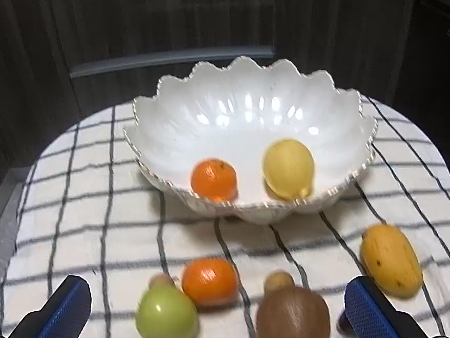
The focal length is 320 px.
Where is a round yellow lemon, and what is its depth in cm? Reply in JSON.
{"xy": [288, 166], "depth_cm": 30.3}
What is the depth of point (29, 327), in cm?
7.1
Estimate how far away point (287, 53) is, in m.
0.81
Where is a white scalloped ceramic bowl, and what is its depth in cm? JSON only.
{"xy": [228, 112], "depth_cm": 44.3}
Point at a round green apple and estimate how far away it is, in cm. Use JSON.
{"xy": [165, 314], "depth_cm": 21.0}
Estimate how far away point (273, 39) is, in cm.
77.8
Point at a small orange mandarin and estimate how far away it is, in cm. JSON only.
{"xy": [214, 177], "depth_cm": 30.7}
